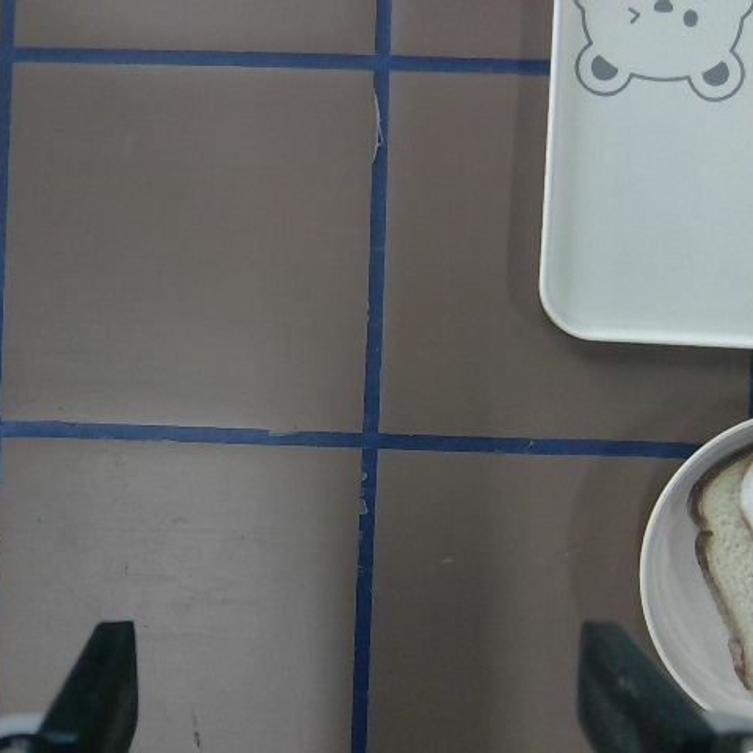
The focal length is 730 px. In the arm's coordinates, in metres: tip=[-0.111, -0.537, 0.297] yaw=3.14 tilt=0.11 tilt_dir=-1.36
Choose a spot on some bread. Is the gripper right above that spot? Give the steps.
Bread: pixel (750, 584)
Going straight down, the gripper lands at: (327, 470)
Offset right in the picture ≈ 0.256 m
Offset up in the picture ≈ -0.070 m
Picture right, in the arm's axes = (cos(yaw), sin(yaw)) = (cos(3.14), sin(3.14)) = (-1.000, 0.002)
Picture up, in the arm's axes = (-sin(yaw), cos(yaw)) = (-0.002, -1.000)
Move = offset right × picture right + offset up × picture up = 0.256 × (-1.000, 0.002) + (-0.070) × (-0.002, -1.000) = (-0.256, 0.071) m
Goal = tip + move = (-0.111, -0.537) + (-0.256, 0.071) = (-0.367, -0.466) m
Distance to move = √((-0.256)² + 0.071²) = 0.266 m
Lined up (within 0.02 m)? 0.266 ≥ 0.02, so no
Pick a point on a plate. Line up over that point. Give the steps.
Plate: pixel (687, 628)
Going straight down, the gripper lands at: (327, 470)
Offset right in the picture ≈ 0.222 m
Offset up in the picture ≈ -0.100 m
Picture right, in the arm's axes = (cos(yaw), sin(yaw)) = (cos(3.14), sin(3.14)) = (-1.000, 0.002)
Picture up, in the arm's axes = (-sin(yaw), cos(yaw)) = (-0.002, -1.000)
Move = offset right × picture right + offset up × picture up = 0.222 × (-1.000, 0.002) + (-0.100) × (-0.002, -1.000) = (-0.222, 0.100) m
Goal = tip + move = (-0.111, -0.537) + (-0.222, 0.100) = (-0.333, -0.437) m
Distance to move = √((-0.222)² + 0.100²) = 0.243 m
Lined up before the move (within 0.02 m)? 0.243 ≥ 0.02, so no
